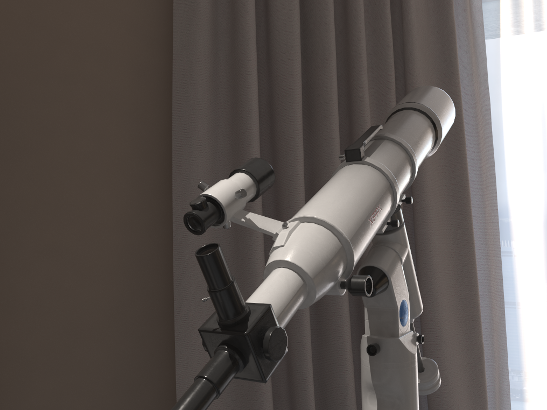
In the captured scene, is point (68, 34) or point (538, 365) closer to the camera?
point (68, 34)

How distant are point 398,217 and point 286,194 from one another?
23.3 inches

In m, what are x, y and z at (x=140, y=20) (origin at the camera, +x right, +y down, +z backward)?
(-0.38, -0.52, -1.39)

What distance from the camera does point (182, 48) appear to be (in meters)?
1.33

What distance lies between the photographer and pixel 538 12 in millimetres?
1738

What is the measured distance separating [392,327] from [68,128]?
3.35 ft

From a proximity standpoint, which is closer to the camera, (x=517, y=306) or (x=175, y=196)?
(x=175, y=196)

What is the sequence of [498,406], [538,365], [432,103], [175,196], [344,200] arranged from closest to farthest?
[344,200] < [432,103] < [175,196] < [498,406] < [538,365]

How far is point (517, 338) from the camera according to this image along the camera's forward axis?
157 cm

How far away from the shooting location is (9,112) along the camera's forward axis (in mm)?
1289

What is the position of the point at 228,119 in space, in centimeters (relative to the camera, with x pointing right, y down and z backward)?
(-12, -24, -135)

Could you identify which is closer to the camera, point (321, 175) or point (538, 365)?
point (321, 175)

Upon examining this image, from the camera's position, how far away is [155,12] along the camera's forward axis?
1.40 metres

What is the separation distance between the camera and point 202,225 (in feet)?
1.67

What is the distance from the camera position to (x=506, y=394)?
1.44 meters

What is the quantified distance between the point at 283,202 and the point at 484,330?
2.48ft

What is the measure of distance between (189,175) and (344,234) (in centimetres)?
82

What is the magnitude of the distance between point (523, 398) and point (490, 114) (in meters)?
0.98

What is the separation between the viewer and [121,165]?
1.35m

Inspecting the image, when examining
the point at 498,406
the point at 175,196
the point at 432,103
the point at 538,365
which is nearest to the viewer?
the point at 432,103

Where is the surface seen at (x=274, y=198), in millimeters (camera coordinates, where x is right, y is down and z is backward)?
(3, -18, -1362)

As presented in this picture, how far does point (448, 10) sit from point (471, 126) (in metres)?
0.38

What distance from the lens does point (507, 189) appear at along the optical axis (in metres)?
1.63
